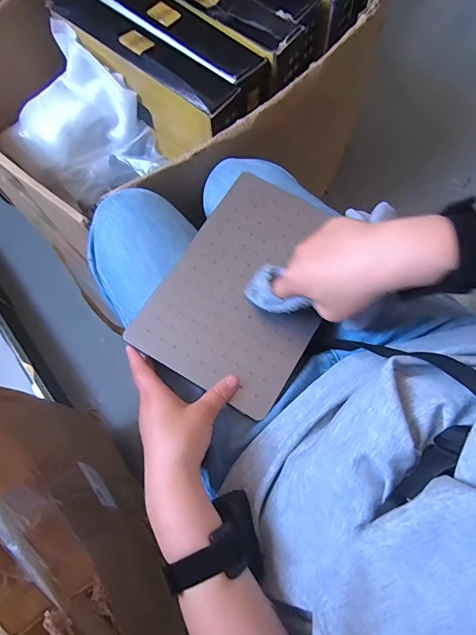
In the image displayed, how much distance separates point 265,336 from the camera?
420 mm

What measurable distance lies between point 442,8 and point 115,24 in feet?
4.22

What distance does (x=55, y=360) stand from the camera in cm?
91.4

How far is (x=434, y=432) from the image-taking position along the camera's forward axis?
0.954 feet

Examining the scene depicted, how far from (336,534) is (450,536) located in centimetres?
9.5

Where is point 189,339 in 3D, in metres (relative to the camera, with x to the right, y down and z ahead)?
(-0.050, 0.024, 0.417)

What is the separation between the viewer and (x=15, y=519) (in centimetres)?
35.6

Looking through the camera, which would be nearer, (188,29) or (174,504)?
(174,504)

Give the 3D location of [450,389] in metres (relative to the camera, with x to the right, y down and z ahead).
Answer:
(0.159, 0.055, 0.297)

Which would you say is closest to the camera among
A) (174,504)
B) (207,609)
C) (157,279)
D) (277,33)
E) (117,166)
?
(207,609)

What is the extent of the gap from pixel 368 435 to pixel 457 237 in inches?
6.16

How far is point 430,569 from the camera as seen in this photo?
0.672ft

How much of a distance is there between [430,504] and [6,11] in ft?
2.95

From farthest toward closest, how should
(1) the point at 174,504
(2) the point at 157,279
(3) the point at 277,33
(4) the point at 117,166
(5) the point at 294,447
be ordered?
(4) the point at 117,166
(3) the point at 277,33
(2) the point at 157,279
(5) the point at 294,447
(1) the point at 174,504

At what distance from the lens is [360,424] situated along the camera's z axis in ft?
0.98

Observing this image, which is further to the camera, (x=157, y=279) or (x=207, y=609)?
(x=157, y=279)

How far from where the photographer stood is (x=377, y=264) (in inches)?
12.36

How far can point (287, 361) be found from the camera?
412 millimetres

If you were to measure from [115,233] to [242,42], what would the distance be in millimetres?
388

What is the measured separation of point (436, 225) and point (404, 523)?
0.678 ft

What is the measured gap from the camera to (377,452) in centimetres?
27.8

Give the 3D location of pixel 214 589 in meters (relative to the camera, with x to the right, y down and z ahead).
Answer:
(-0.017, 0.194, 0.277)
